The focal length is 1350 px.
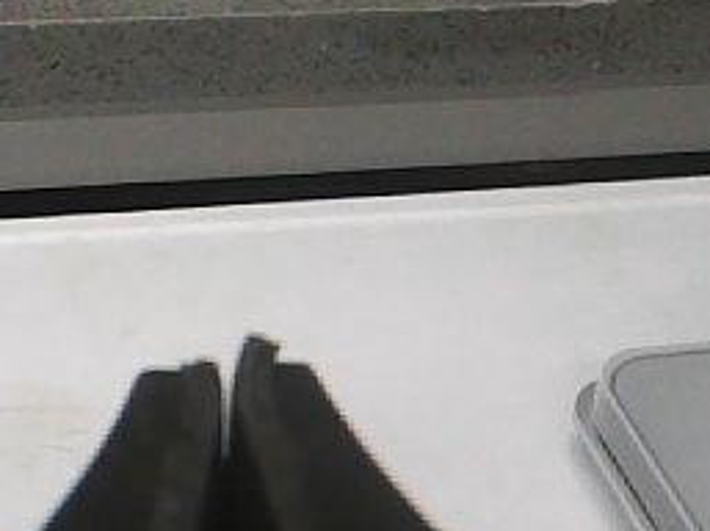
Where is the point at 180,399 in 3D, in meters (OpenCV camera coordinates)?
(-0.015, 0.011, 0.116)

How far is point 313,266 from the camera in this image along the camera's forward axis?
0.575 metres

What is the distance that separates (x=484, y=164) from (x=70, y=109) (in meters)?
0.196

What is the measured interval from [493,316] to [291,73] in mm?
131

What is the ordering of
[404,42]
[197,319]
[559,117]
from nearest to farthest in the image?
1. [197,319]
2. [404,42]
3. [559,117]

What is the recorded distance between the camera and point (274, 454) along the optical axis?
103 mm

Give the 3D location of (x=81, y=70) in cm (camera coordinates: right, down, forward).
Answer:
(-11.3, -8.0, 54.7)

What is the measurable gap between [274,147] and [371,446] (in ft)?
0.546

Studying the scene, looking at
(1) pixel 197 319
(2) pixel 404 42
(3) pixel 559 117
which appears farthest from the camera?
(3) pixel 559 117

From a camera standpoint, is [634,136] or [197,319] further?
[634,136]

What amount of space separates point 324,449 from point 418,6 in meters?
0.480

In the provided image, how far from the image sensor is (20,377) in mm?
503

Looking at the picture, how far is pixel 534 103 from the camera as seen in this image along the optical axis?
62.4 cm

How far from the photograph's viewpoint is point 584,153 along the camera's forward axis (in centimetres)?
64.8

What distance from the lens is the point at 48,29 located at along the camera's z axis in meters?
0.533

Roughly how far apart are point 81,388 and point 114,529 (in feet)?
1.377

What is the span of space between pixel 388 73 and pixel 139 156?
0.378 ft

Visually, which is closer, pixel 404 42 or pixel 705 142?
pixel 404 42

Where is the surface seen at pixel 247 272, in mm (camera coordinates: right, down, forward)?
(-45, 3, 567)

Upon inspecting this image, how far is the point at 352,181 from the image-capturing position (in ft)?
2.055

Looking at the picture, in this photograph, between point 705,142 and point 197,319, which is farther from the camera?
point 705,142

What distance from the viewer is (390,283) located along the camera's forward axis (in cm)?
57.1

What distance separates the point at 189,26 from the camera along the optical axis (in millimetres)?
547
